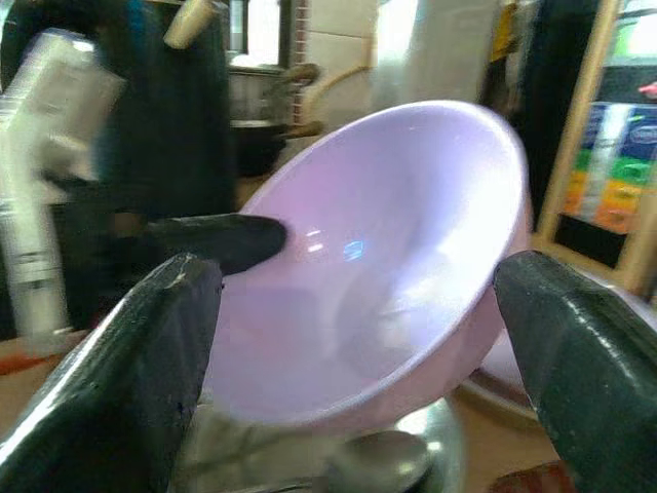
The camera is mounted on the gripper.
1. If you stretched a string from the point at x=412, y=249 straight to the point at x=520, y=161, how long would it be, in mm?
Approximately 84 millimeters.
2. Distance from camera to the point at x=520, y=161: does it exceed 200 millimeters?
Nope.
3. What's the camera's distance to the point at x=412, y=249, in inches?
8.0 inches, roughly.
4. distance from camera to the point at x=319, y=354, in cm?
The camera is 18.2 centimeters from the point at x=319, y=354.
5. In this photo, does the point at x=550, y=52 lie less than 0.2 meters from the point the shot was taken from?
Nope.
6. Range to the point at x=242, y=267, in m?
About 0.208 meters.
